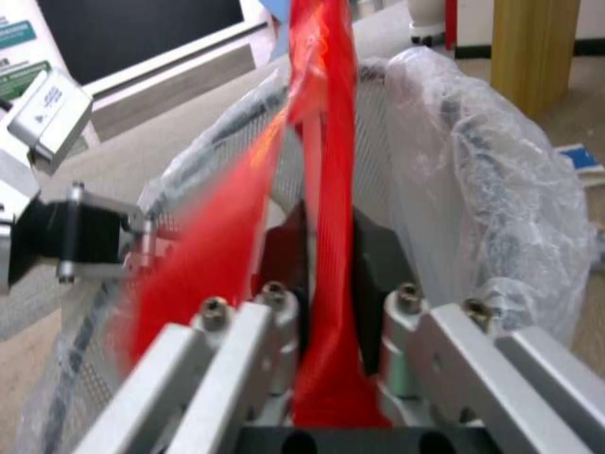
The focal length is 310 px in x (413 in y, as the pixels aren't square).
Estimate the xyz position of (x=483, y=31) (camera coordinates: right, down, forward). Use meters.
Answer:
(0.824, -0.663, 1.356)

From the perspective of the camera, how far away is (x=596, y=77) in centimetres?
95.1

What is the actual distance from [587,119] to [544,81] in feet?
0.550

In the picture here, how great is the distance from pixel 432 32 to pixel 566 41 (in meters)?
0.971

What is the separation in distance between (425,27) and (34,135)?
204.6 centimetres

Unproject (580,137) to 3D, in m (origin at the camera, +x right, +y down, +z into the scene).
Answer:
(0.701, -0.166, 0.749)

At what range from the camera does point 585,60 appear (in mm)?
1047

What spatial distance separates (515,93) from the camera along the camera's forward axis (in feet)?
2.760

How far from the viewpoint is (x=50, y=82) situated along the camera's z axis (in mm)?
175

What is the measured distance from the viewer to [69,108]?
0.599 ft

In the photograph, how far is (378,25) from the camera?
9.429 ft

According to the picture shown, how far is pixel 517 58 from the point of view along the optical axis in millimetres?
805

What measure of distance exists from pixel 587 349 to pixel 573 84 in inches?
33.81

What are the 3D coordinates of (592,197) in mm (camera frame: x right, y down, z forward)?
(582, -42, 598)

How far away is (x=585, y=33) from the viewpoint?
108.0cm

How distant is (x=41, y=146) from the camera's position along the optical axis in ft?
0.583
